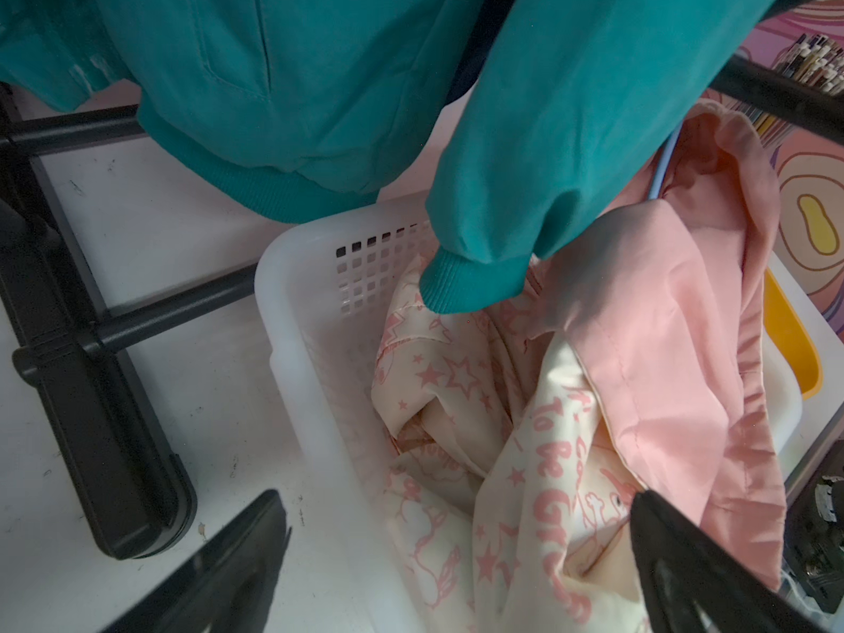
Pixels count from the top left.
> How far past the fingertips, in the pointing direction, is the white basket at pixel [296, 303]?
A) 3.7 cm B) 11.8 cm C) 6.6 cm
B
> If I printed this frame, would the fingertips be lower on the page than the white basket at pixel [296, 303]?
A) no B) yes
B
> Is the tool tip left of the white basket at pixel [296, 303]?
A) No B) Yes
A
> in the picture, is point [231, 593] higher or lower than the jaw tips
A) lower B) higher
A
